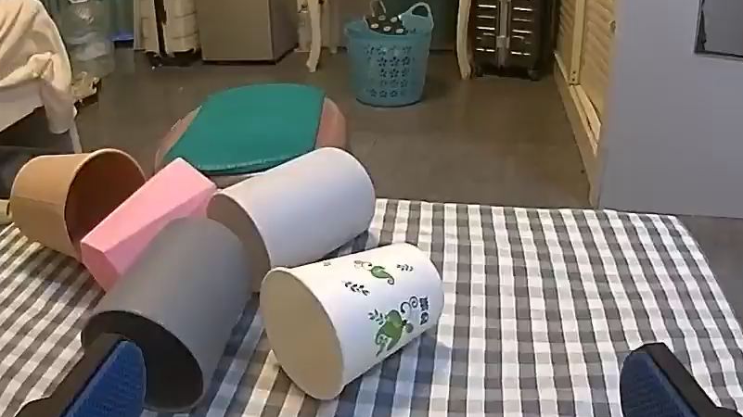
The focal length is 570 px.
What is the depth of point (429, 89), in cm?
234.5
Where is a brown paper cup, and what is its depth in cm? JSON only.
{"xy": [58, 195], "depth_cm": 34.3}
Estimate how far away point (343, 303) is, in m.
0.260
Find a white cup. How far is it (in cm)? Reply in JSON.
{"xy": [337, 316], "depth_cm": 25.3}
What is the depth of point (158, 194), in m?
0.368
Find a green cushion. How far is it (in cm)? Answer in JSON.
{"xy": [249, 128], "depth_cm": 73.5}
